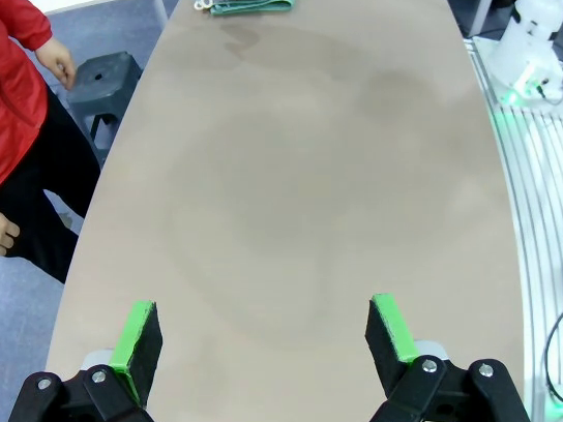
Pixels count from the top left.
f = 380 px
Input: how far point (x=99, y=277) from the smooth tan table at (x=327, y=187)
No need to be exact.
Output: approx. 13 in
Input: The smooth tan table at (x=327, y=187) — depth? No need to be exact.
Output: approx. 19 in
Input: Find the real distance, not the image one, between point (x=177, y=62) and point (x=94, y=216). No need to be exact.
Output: approx. 13 in
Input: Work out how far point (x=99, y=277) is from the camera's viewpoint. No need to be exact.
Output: approx. 18 in
